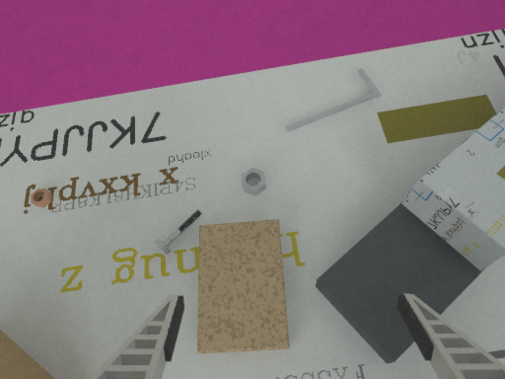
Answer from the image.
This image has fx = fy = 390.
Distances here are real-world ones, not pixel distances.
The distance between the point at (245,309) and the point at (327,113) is 0.124 m.
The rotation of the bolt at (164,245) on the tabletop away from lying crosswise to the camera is 46°.
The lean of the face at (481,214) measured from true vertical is 81°.
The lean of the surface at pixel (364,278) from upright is 90°.
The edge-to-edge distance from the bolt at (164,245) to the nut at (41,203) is 0.073 m.
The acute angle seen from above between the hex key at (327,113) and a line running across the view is 22°.
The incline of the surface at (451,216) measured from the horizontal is 81°.
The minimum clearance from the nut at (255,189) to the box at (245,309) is 0.018 m.
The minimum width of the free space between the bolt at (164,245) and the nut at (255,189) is 0.026 m.
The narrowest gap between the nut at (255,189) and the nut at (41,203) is 0.113 m.
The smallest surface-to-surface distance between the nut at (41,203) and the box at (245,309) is 0.093 m.
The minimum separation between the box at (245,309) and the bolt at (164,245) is 0.004 m.
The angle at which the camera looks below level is 63°.
